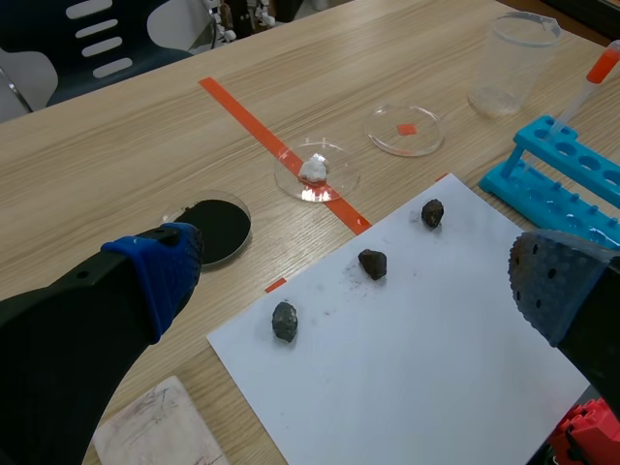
1. Please report the distance between the lens and the spot at (x=30, y=136). Use cm. Number only.
43.8
2. How far is the spot at (x=212, y=108) from me, looking through this camera? Use cm. Number only.
47.7
3. Along the viewing direction, how far away is the spot at (x=357, y=425)? Use cm. Number only.
26.5
4. I'm trying to figure out if the spot at (x=508, y=440) or the spot at (x=99, y=395) is closer to the camera. Which?
spot at (x=99, y=395)
5. When you look at this photo, can you tell me which of the two, the spot at (x=347, y=426) or the spot at (x=470, y=292), is positioned farther away from the camera that took it?
spot at (x=470, y=292)
6. Distance from the spot at (x=470, y=292) to the spot at (x=212, y=108)? Use cm. Number only.
36.8
7. What is the true 3D distance from the spot at (x=30, y=136) to the spot at (x=508, y=440)? Use cm. Number only.
56.1
